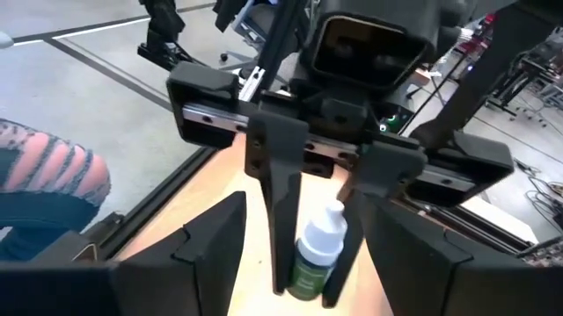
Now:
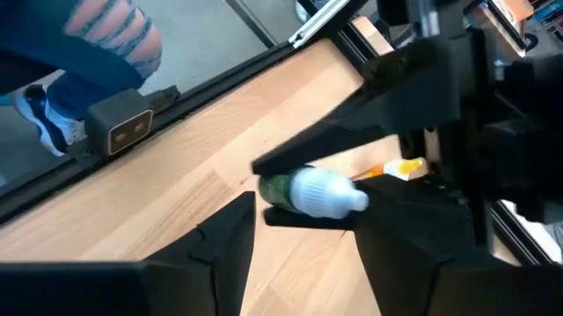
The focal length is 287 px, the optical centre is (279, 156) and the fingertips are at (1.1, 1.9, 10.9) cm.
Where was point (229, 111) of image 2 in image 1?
[176, 214]
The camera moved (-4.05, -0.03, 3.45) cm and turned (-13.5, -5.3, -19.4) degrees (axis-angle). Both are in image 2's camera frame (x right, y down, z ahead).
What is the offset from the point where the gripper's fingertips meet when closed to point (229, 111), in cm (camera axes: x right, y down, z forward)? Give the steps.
In image 1: (176, 214)
Lens distortion: small
Without the rotation = (176, 214) rotated by (13.5, 5.3, 19.4) degrees = (204, 114)
Parallax in x = 204 − 229 = -25 px
Pixels from centre = 204 − 279 = -75 px
Depth = (focal length × move right − pixels from centre × move ahead) / parallax = (287 × (-4.05) − (-75) × 3.45) / (-25) = (-1162.35 − (-258.75)) / (-25) = -903.6 / (-25) = 36.1 cm
Right of the camera = (x − centre x) × depth / focal length = (229 − 279) × 36.1 / 287 = -6.3 cm
Down from the camera = (y − centre y) × depth / focal length = (111 − 156) × 36.1 / 287 = -5.7 cm
Offset = (right, down, depth) − fingertips = (-6.3, -5.7, 36.1) − (1.1, 1.9, 10.9) = (-7.4, -7.6, 25.2) cm
Between the fingers? no
